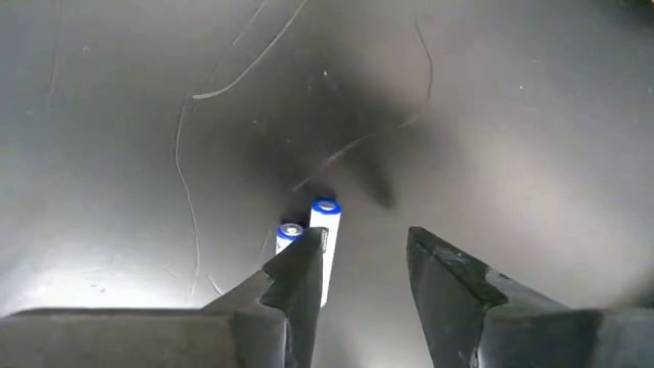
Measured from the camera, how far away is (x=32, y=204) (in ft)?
0.38

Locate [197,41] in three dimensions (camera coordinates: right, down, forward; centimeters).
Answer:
(-3.9, -4.3, 9.7)

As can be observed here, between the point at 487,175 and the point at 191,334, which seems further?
the point at 487,175

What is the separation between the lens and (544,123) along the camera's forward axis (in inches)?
4.53

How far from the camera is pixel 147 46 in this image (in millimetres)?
97

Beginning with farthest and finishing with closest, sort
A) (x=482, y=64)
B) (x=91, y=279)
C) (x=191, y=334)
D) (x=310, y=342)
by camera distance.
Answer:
(x=91, y=279) → (x=482, y=64) → (x=310, y=342) → (x=191, y=334)

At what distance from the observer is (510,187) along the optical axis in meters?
0.12

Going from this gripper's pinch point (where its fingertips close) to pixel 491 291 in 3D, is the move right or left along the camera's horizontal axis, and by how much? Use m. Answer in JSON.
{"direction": "right", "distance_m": 0.021}

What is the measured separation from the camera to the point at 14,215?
11.5 centimetres

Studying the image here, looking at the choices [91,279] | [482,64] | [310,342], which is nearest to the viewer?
[310,342]

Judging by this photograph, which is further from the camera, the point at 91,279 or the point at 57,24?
the point at 91,279

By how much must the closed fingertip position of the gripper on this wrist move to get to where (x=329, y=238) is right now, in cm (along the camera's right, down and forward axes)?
(-1.1, 0.1, 1.4)

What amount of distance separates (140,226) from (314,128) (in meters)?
0.07

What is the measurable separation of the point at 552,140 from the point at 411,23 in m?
0.07

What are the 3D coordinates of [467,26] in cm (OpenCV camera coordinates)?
(4.2, -4.9, 10.1)

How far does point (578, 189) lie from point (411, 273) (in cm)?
8.1

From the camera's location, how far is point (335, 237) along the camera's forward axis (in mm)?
123

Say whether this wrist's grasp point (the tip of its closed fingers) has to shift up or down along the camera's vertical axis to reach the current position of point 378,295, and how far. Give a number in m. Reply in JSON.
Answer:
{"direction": "down", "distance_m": 0.028}

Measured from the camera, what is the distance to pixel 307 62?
4.02 inches

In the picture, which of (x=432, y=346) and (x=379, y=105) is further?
(x=379, y=105)

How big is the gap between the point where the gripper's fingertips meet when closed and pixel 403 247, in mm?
30

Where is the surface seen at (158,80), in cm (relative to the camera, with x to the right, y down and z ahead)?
(-5.3, -3.2, 10.1)

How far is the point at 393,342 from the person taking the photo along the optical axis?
0.15 m

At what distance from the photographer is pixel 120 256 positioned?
125 mm

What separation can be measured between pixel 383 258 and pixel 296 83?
0.245ft

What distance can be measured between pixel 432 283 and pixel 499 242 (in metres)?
0.07

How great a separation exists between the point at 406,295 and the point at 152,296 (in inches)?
4.12
